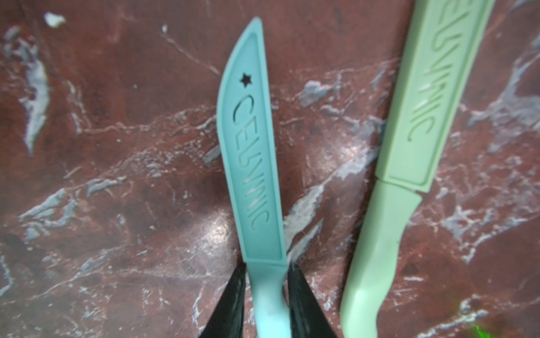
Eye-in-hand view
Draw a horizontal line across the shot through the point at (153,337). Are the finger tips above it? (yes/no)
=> yes
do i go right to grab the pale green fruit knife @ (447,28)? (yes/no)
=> yes
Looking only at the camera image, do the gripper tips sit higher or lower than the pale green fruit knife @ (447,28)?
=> lower
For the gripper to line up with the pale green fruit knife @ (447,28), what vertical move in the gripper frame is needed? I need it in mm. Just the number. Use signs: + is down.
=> -97
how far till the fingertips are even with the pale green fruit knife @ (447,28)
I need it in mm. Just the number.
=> 7
